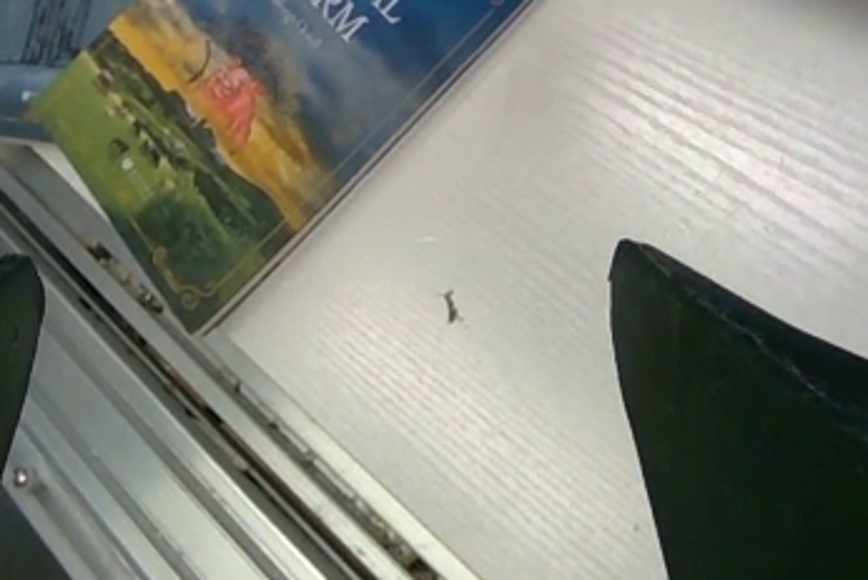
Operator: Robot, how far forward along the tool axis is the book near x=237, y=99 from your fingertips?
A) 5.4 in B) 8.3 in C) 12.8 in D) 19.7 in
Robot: B
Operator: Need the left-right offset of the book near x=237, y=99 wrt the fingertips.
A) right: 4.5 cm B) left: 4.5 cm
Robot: B
